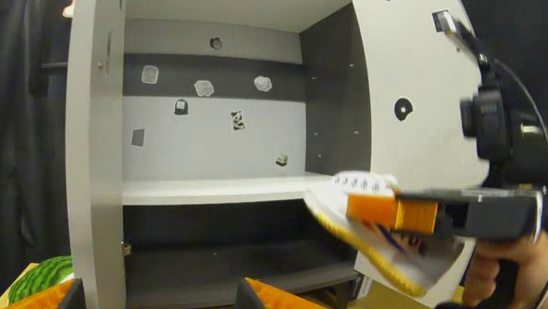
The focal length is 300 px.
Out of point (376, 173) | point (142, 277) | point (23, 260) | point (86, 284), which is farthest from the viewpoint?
point (23, 260)

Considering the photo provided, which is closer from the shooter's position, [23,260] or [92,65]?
[92,65]

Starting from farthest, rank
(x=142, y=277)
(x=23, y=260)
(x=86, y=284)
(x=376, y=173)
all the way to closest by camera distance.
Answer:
(x=23, y=260) > (x=376, y=173) > (x=142, y=277) > (x=86, y=284)

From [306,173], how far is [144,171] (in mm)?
394

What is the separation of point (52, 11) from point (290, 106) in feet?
2.919

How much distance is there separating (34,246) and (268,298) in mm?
1015

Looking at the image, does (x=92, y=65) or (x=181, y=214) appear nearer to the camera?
(x=92, y=65)

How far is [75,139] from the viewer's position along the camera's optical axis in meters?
0.134

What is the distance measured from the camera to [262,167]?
2.439 ft

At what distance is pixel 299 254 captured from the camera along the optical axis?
0.620m

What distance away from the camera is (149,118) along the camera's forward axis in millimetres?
604

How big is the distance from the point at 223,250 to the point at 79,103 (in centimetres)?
55.0

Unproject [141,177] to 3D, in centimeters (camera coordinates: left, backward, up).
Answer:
(29.1, -61.2, -5.9)

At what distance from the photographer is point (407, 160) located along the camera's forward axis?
1.511 ft

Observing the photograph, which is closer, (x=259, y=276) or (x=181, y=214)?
(x=259, y=276)

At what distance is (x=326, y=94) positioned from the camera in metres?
0.687

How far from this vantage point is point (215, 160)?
0.686 m

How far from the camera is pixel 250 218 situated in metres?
0.700

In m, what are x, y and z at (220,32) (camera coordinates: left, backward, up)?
(0.108, -0.663, 0.337)

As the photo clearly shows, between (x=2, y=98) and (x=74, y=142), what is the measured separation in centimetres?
89.2

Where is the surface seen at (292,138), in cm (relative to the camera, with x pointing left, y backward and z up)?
(-5.0, -76.9, 4.6)

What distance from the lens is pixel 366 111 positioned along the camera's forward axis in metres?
0.562

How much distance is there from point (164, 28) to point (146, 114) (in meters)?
0.239
